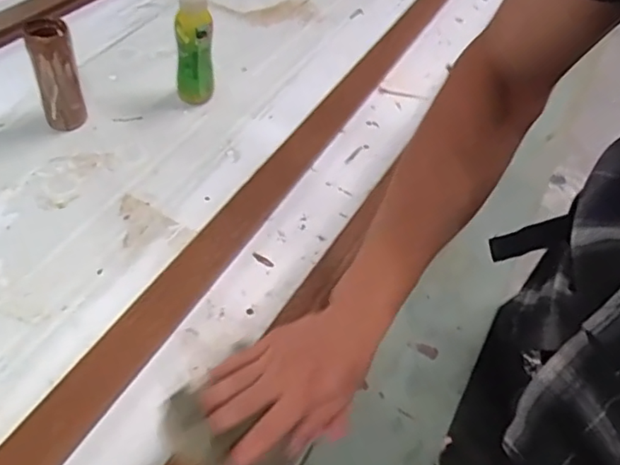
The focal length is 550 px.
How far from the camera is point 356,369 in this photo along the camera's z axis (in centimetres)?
46.6

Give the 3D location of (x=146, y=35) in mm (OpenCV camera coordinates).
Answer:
(-314, -381, 1020)

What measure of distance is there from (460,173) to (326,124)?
0.453m

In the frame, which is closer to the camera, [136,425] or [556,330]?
[556,330]

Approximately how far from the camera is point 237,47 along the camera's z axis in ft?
3.165

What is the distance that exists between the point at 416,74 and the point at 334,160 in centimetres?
30.8

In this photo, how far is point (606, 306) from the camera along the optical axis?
0.345 meters

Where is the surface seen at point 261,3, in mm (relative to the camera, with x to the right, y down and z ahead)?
(-104, -501, 1176)

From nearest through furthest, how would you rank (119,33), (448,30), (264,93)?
1. (264,93)
2. (119,33)
3. (448,30)

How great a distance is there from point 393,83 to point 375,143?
18.2 centimetres

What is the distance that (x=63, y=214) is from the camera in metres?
0.695

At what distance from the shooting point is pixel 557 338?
1.577ft

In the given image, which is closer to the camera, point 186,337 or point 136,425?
point 136,425

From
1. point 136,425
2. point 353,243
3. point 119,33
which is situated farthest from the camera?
point 119,33

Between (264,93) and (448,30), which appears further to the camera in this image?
(448,30)

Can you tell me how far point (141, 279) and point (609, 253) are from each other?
488 mm

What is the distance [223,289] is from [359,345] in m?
0.236

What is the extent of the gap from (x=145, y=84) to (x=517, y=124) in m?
0.640

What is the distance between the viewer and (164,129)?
0.836m

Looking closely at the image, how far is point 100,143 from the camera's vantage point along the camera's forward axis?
2.588ft

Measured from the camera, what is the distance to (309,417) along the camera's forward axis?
453mm

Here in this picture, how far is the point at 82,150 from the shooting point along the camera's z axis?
77.3 centimetres

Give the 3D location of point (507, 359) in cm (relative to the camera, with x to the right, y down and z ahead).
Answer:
(20.1, 13.0, 60.7)
